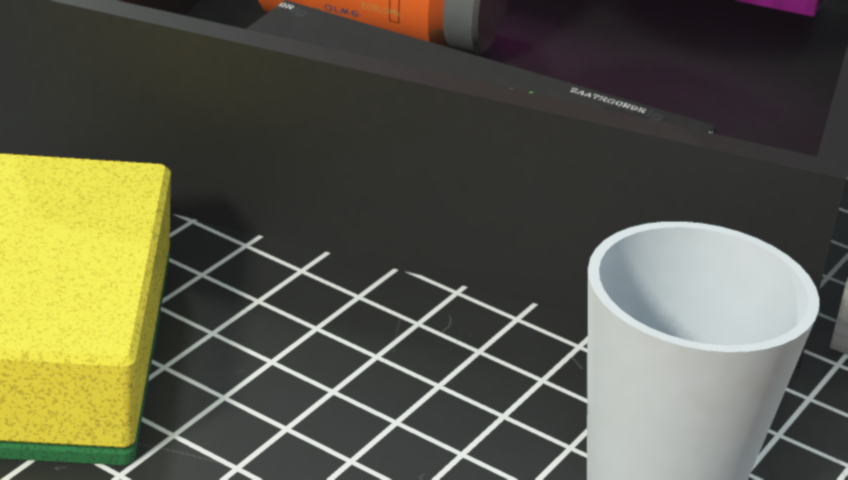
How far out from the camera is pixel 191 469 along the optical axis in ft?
1.819

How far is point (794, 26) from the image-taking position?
0.850 metres

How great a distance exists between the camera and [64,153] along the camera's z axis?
2.214ft

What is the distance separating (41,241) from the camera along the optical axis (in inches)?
22.82

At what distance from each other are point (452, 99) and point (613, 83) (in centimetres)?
18.6

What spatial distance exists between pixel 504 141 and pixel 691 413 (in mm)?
140

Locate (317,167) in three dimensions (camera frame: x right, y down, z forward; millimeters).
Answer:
(-37, -25, 644)

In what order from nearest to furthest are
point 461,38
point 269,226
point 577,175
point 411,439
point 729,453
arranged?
point 729,453 < point 411,439 < point 577,175 < point 269,226 < point 461,38

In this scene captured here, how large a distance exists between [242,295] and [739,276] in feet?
0.580

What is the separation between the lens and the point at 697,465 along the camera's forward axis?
1.727 feet

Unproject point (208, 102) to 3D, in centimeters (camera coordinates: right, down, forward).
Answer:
(-7.5, -4.8, 64.5)

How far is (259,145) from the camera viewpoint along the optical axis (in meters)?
0.647

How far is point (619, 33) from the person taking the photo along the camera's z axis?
2.715ft

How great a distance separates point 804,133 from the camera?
76.3cm

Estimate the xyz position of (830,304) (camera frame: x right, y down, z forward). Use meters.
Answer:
(0.145, 0.023, 0.661)

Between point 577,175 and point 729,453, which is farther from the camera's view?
point 577,175

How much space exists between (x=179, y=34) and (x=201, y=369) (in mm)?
119

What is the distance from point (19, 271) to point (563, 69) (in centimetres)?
30.4

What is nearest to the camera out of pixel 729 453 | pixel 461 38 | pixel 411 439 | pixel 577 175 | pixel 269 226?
pixel 729 453

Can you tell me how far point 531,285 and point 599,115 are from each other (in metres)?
0.069

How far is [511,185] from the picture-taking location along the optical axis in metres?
0.624

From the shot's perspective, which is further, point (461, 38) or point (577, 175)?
point (461, 38)

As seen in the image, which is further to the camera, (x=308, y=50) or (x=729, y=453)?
(x=308, y=50)
